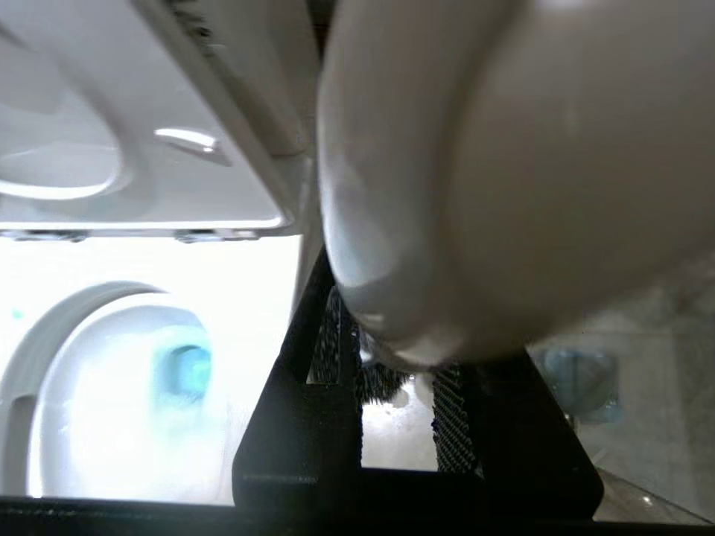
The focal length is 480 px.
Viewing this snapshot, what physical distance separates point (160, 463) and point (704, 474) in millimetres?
823

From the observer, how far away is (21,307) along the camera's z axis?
547 mm

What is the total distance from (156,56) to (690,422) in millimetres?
908

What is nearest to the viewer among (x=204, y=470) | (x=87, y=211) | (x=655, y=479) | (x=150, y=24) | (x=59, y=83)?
(x=150, y=24)

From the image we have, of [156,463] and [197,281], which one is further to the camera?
[156,463]

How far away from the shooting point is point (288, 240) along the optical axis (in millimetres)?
524

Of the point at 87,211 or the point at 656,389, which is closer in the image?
the point at 87,211

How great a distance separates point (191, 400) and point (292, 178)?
0.372 meters

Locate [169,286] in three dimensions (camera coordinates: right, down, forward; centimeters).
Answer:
(-21.1, 2.0, 53.2)

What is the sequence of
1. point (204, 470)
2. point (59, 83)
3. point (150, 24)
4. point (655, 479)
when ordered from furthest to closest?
point (655, 479)
point (204, 470)
point (59, 83)
point (150, 24)

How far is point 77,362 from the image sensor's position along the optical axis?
61.8cm

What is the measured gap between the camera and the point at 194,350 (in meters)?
0.699

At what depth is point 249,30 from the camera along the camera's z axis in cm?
31.1

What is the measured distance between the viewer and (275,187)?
0.442 m

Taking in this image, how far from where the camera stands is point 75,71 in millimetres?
295

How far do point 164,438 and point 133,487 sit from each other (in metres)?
0.071

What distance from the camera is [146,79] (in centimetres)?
30.4

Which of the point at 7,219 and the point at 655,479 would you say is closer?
the point at 7,219

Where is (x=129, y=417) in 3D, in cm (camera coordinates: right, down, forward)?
(-31.8, 20.8, 65.9)

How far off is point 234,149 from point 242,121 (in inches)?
0.86

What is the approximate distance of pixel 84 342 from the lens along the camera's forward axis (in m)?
0.613

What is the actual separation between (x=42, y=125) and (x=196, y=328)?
0.331 m

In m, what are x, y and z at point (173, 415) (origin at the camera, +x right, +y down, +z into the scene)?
(-0.264, 0.210, 0.678)
